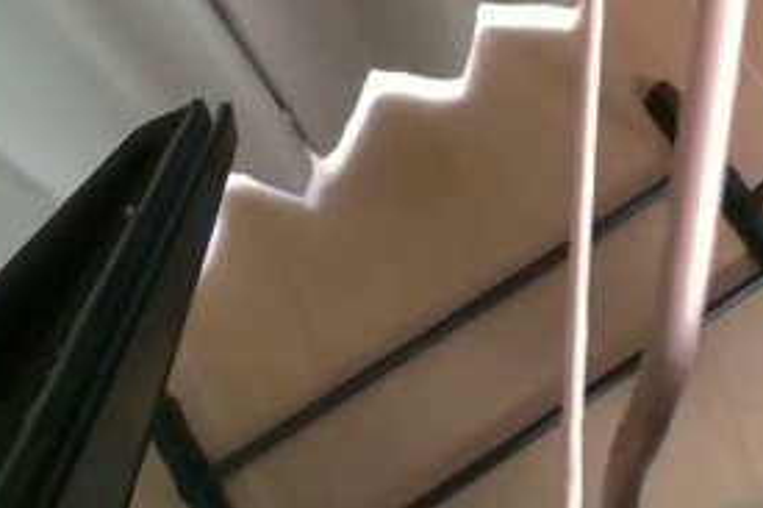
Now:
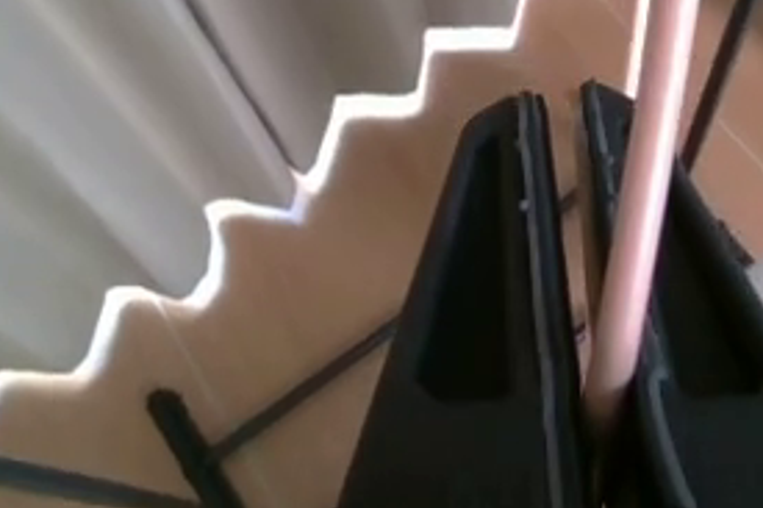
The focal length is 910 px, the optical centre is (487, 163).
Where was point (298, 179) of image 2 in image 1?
[316, 161]
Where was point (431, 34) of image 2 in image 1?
[485, 10]
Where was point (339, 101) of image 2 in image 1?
[373, 78]
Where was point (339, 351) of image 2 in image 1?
[360, 365]
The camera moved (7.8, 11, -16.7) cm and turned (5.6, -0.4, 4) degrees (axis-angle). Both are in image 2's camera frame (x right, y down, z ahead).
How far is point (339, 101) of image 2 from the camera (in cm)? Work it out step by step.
Match in image 1: (373, 78)
Lens distortion: small
With the camera's turn undone = (373, 78) rotated by (-5.6, 0.4, -4) degrees = (377, 175)
Disparity in y = 175 - 101 = 74 px
Pixels from centre = 175 - 163 = 12 px
Depth = (focal length * move down - pixels from centre * move ahead) / disparity = (910 * 11 - 12 * (-16.7)) / 74 = (10010 - (-200.4)) / 74 = 10210.4 / 74 = 138.0 cm
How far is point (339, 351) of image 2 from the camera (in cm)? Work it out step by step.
Match in image 1: (360, 365)
Lens distortion: small
With the camera's turn undone = (360, 365) rotated by (-5.6, 0.4, -4) degrees = (381, 469)
Disparity in y = 469 - 351 = 118 px
Pixels from centre = 469 - 163 = 306 px
Depth = (focal length * move down - pixels from centre * move ahead) / disparity = (910 * 11 - 306 * (-16.7)) / 118 = (10010 - (-5110.2)) / 118 = 15120.2 / 118 = 128.1 cm
